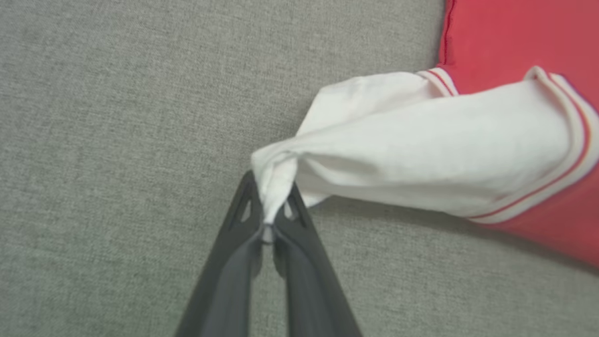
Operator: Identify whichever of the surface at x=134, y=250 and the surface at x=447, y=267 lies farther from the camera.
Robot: The surface at x=447, y=267.
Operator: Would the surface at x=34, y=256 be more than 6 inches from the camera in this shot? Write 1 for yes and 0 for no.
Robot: 0
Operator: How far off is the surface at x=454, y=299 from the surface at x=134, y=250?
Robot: Approx. 5.4 inches.
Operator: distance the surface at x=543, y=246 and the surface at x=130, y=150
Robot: Approx. 8.0 inches.
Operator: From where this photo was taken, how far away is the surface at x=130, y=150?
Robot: Approx. 4.9 inches.
